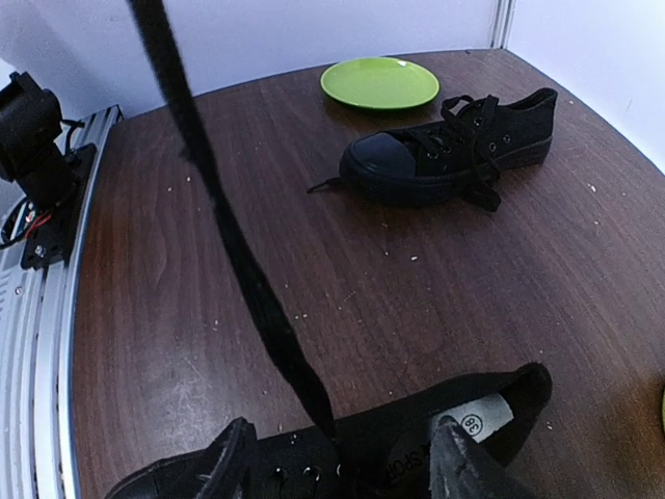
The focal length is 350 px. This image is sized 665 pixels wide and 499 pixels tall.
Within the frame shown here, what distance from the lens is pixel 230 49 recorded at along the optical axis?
469 mm

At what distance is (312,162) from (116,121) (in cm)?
35.6

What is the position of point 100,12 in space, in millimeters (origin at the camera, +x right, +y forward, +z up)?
(-341, 348, 336)

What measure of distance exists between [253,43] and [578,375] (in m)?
0.578

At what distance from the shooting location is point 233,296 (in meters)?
0.252

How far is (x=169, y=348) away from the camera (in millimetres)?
226

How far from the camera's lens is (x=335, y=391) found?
8.20 inches

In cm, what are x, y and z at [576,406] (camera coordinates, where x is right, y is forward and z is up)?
(16.4, 18.6, -11.0)

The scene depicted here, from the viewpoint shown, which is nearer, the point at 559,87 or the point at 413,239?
the point at 413,239

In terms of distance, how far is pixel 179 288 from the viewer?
0.257 meters

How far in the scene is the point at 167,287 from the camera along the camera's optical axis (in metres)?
0.258

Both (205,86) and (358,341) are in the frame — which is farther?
(205,86)

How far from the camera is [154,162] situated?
1.176 ft

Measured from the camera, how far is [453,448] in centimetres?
7.1

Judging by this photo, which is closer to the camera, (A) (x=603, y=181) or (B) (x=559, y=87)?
(A) (x=603, y=181)

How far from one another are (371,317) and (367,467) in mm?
119

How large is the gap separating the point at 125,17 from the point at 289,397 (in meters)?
0.533

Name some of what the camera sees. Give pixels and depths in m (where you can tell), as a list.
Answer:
- green plate (379, 81): 0.433 m
- taut lace (223, 229)
